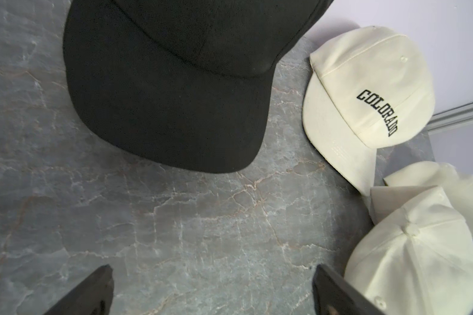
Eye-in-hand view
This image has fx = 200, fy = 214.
Would the gripper have to move left or right to meet the black baseball cap?
Answer:
left
Relative to the claw's center line in the wrist camera, how far up or down is the black baseball cap in cm? Write numbers in words.
Answer:
up nine centimetres
Along the approach direction, how far must the gripper still advance to reach the black baseball cap in cm? Write numbers in words.
Answer:
thirteen centimetres
